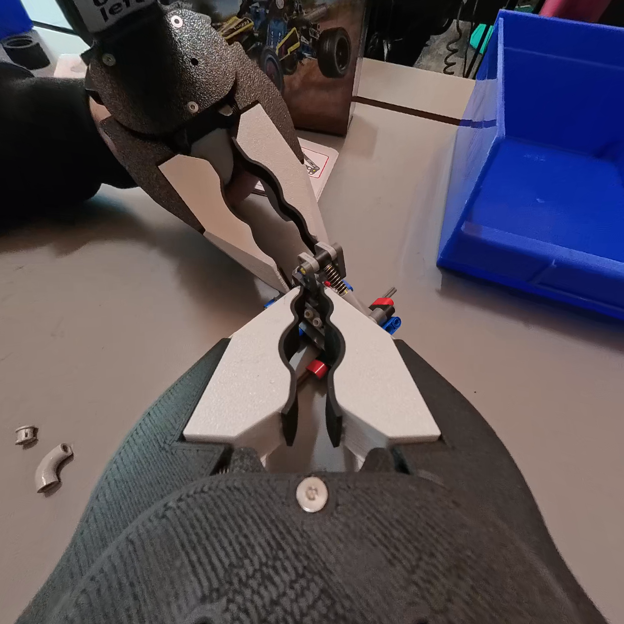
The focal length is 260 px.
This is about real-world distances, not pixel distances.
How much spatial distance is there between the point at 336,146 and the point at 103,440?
0.35 metres

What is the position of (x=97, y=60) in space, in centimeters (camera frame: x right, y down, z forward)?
(-10.7, -12.5, 13.1)

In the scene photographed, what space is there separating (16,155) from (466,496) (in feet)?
1.01

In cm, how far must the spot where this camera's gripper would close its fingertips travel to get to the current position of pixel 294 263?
7.1

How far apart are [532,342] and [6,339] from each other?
362mm

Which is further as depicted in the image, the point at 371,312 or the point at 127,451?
the point at 371,312

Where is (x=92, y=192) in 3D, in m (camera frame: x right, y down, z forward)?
(-0.185, -0.101, 0.221)

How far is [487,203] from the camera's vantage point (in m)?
0.27

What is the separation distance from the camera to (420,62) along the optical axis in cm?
214.3

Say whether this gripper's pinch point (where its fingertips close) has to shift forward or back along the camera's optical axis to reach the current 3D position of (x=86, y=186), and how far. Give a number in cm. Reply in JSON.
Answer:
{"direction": "forward", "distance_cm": 6.1}

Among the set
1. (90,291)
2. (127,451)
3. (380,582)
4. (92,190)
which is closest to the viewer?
(380,582)

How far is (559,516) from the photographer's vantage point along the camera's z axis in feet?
0.45

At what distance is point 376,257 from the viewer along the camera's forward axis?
0.23 metres

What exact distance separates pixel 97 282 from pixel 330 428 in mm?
201

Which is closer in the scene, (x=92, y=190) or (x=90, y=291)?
(x=90, y=291)

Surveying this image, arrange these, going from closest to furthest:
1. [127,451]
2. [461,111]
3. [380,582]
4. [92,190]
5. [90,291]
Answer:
[380,582]
[127,451]
[90,291]
[92,190]
[461,111]

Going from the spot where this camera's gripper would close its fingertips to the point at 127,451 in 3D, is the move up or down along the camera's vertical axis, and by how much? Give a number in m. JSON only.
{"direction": "down", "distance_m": 0.046}

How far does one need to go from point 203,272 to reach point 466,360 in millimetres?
205

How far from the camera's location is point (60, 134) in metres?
0.18

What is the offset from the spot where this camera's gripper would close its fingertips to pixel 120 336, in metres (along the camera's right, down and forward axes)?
(-0.130, 0.031, 0.025)

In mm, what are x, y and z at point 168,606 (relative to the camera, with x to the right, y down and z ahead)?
(-21, 42, 38)

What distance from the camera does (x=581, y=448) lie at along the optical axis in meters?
0.15

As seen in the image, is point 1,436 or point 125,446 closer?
point 125,446

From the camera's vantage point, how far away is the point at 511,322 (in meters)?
0.20

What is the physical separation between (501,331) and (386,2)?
1835mm

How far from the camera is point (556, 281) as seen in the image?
175 millimetres

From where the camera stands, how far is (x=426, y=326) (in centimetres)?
19.3
